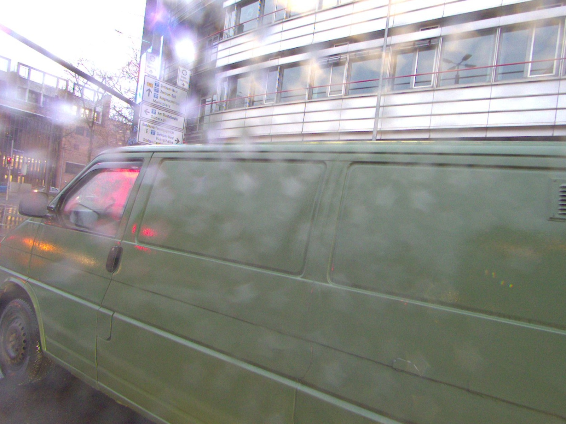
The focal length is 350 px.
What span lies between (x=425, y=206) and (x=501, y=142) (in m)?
0.46

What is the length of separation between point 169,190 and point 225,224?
517 mm

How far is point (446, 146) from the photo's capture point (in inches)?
54.8

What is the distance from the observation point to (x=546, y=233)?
1067 mm

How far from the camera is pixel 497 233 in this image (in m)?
1.14

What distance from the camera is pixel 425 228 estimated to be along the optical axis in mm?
1207

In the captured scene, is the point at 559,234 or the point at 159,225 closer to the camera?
the point at 559,234

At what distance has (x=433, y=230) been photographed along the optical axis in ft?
3.91

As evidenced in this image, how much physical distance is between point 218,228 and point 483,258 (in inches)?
47.0

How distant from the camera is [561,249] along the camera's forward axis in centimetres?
105

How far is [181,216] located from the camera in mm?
1917

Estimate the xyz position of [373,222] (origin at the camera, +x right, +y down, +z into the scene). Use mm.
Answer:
(333, 37, 1288)

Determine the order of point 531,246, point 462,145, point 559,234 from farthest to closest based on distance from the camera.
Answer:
point 462,145 > point 559,234 > point 531,246

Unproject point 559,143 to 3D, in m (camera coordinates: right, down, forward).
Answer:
(0.97, -0.23, 1.24)

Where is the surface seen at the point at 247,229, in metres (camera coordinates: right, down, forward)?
(-0.16, 0.08, 1.59)

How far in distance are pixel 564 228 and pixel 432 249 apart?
1.33 feet

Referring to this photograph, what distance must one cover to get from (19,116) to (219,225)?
67.8m

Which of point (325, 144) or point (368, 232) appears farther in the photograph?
point (325, 144)

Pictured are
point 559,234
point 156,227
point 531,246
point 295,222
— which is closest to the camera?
point 531,246

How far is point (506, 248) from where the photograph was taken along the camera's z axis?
1123 mm

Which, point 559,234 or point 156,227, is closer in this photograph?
point 559,234

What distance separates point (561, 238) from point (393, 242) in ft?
1.70

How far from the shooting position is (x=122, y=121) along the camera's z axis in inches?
597
